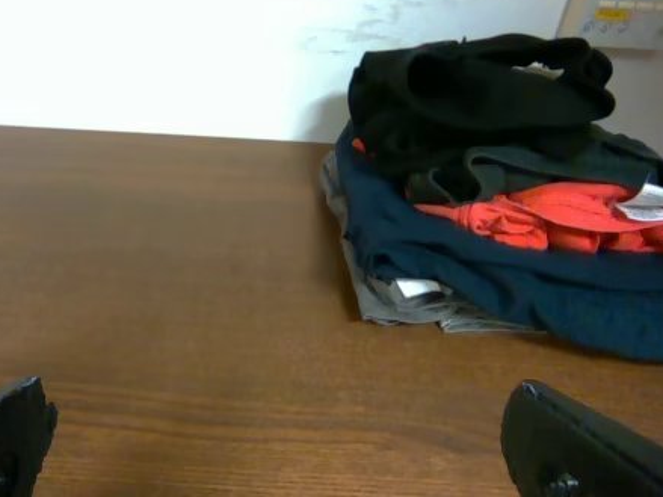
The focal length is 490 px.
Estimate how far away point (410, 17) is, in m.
0.541
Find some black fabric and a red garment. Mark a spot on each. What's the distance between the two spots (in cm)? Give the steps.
Black fabric: pixel (481, 171), depth ≈ 35.0 cm
Red garment: pixel (561, 215), depth ≈ 34.5 cm
Offset in the image plane ≈ 6.3 cm
Depth offset = 35.0 − 34.5 = 0.5 cm
Straight-line distance = √(offset in the image plane² + depth offset²) = √(6.3² + 0.5²) = 6.3 cm
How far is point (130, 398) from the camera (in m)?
0.289
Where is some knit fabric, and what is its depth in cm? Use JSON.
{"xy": [635, 305], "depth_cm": 32.1}
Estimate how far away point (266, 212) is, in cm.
47.4
